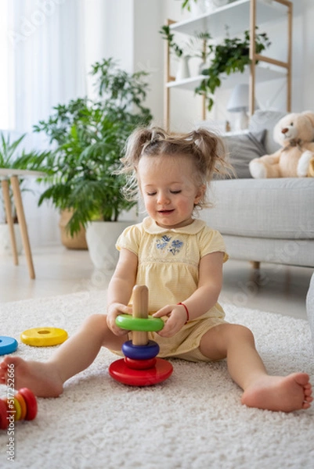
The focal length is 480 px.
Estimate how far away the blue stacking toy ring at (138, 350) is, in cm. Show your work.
Edge pixels: (121, 350), (159, 350)
Real size ≈ 6.4 cm
Size in pixels = 159 − 121 = 38 px
Distance = focal length × real size / size in pixels = 480 × 6.4 / 38 = 80.8 cm
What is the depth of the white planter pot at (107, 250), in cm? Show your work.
Edge pixels: (110, 221), (110, 270)
Real size ≈ 25.5 cm
Size in pixels = 270 − 221 = 49 px
Distance = focal length × real size / size in pixels = 480 × 25.5 / 49 = 249.8 cm
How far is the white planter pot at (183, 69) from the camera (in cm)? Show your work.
Edge pixels: (182, 56), (182, 79)
Real size ≈ 16.8 cm
Size in pixels = 79 − 56 = 23 px
Distance = focal length × real size / size in pixels = 480 × 16.8 / 23 = 350.6 cm
